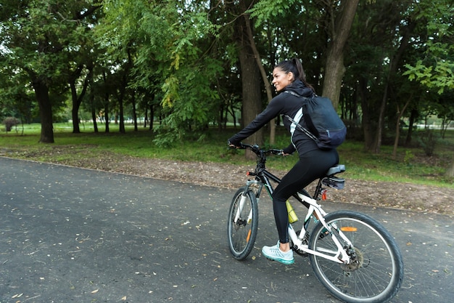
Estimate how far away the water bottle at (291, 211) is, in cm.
314.6
